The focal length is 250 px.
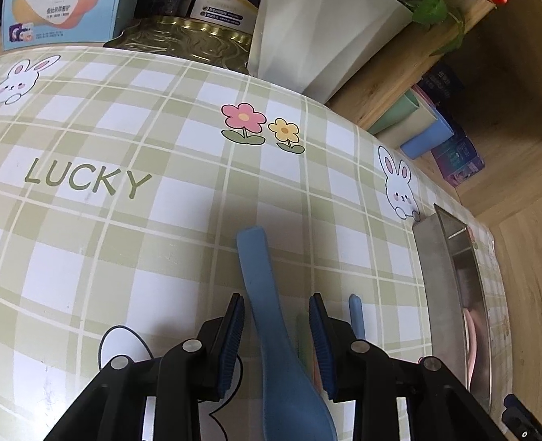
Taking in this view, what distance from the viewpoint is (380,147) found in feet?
0.888

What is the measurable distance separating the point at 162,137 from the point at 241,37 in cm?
33.6

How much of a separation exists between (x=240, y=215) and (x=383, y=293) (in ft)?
0.427

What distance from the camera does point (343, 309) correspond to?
157 mm

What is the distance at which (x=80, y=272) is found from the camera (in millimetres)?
97

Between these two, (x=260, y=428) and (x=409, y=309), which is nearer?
(x=260, y=428)

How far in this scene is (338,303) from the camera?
15.7 centimetres

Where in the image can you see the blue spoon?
(277, 350)

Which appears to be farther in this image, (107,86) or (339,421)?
(107,86)

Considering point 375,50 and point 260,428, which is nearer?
point 260,428

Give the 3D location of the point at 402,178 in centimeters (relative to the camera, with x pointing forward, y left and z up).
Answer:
(28.2, -16.8, 5.6)

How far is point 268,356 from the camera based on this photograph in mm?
109

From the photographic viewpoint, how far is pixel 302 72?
0.243m

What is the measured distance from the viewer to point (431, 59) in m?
0.178

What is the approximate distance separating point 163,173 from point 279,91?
0.533ft

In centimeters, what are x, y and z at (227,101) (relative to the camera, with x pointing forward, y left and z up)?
(20.6, 4.0, 11.0)

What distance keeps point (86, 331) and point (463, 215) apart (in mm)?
573

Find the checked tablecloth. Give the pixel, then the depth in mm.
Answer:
(76,250), 100 mm

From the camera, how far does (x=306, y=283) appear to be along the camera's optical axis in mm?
153
